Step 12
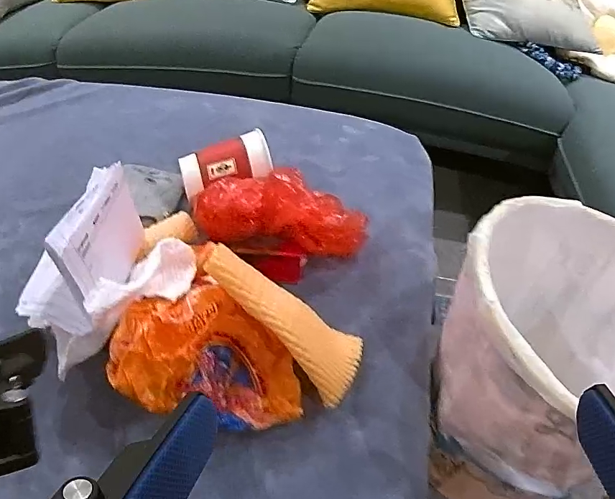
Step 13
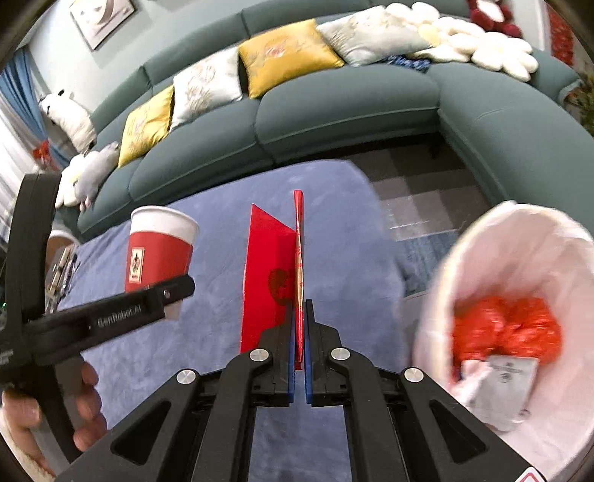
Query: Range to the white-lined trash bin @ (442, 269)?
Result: 13.9 cm
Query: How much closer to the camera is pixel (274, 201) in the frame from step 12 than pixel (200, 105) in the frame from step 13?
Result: 55.1 cm
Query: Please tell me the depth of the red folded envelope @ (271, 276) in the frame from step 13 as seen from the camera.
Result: 12.8 cm
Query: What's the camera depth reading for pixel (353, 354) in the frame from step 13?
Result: 7.7 cm
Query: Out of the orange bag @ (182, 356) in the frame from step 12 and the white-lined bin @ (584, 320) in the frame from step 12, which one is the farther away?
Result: the white-lined bin
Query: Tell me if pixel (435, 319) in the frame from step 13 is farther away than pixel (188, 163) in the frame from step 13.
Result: no
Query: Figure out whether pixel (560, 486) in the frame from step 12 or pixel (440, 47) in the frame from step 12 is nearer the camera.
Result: pixel (560, 486) in the frame from step 12
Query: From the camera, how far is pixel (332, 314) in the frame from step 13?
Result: 23.4 cm
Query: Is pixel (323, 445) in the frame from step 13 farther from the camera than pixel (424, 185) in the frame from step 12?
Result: no
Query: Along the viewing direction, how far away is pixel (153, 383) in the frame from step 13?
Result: 24.0 cm
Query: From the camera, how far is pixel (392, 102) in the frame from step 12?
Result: 99.6 cm
